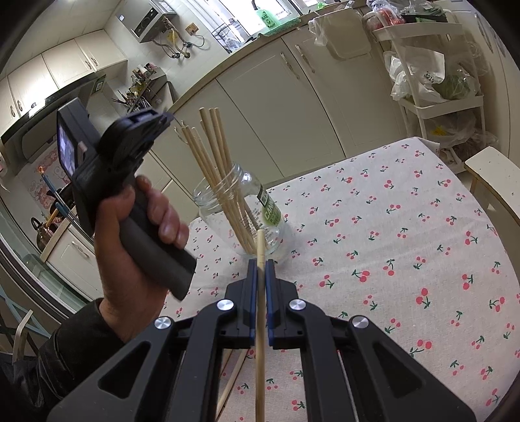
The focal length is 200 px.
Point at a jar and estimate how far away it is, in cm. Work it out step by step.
Pixel: (260, 213)
Opposite edges: (216, 233), (267, 192)
Size in pixels = sqrt((267 - 216)**2 + (233 - 192)**2) = 65 px
Real size ~ 7.8 cm
Depth = focal length * real size / size in pixels = 200 * 7.8 / 65 = 24.0 cm
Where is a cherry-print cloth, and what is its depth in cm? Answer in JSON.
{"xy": [389, 239], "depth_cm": 17.4}
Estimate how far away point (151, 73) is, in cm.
114.8
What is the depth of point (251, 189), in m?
0.22
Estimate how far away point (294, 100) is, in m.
0.78
